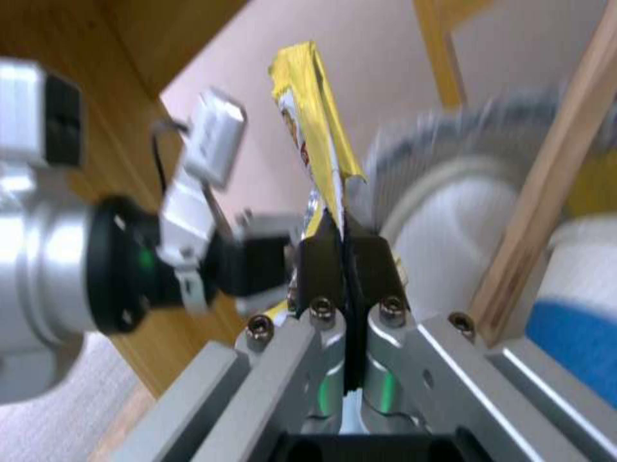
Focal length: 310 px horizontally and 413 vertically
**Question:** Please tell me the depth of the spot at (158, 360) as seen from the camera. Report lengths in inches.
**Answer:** approx. 25.0 inches

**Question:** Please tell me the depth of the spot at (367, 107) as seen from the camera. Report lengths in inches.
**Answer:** approx. 36.5 inches

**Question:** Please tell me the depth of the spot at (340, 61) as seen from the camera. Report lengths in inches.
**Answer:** approx. 35.0 inches

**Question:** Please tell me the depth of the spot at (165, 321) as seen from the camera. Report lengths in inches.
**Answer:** approx. 25.3 inches

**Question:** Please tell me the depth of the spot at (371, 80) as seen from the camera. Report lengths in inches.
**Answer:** approx. 35.2 inches

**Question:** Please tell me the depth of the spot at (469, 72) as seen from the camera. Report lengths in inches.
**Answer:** approx. 31.0 inches

